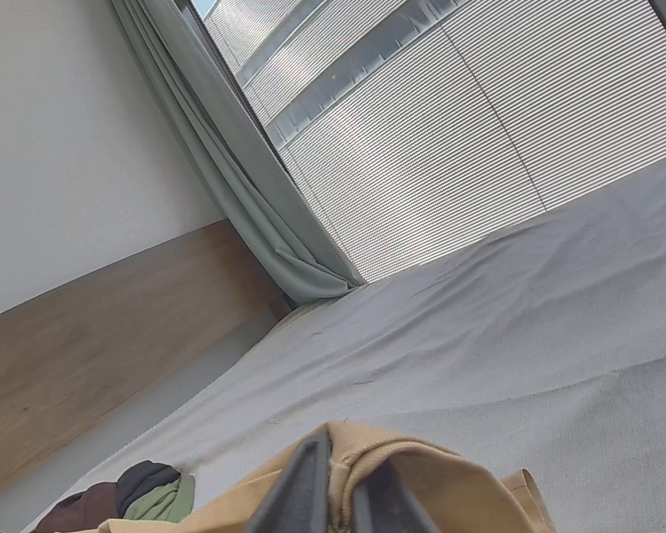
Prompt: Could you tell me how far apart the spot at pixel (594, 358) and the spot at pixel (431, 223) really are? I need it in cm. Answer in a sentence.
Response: The distance of the spot at pixel (594, 358) from the spot at pixel (431, 223) is about 83.9 cm.

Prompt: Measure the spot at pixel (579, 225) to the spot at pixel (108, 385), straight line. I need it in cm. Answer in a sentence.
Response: The vector from the spot at pixel (579, 225) to the spot at pixel (108, 385) has a length of 121.4 cm.

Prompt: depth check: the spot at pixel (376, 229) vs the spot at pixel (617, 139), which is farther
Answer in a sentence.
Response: Of the spot at pixel (376, 229) and the spot at pixel (617, 139), the one with the larger depth is the spot at pixel (376, 229).

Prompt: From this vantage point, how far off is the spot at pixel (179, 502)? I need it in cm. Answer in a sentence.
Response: The distance from the camera to the spot at pixel (179, 502) comes out to 36.7 cm.

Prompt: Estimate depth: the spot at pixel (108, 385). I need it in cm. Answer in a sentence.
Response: The photo places the spot at pixel (108, 385) at a depth of 80.9 cm.

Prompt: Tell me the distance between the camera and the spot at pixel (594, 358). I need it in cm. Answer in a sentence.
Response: The range from the camera to the spot at pixel (594, 358) is 26.0 cm.

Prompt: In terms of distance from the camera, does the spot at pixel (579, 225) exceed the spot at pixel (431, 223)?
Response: no

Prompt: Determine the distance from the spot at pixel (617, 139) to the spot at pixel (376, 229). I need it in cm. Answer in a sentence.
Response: The direct distance between the spot at pixel (617, 139) and the spot at pixel (376, 229) works out to 80.3 cm.

